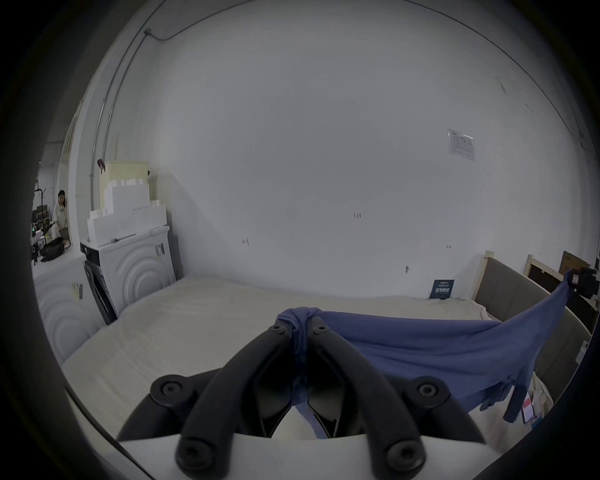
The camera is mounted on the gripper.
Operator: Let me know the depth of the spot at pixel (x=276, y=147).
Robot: It's about 882mm away.
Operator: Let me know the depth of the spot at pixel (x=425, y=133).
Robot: It's about 701mm away.
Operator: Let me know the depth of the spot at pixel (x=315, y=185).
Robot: It's about 899mm away.
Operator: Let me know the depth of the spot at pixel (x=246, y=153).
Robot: It's about 920mm away.
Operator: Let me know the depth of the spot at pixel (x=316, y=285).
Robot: It's about 1027mm away.
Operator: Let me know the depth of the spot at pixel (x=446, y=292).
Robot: It's about 881mm away.
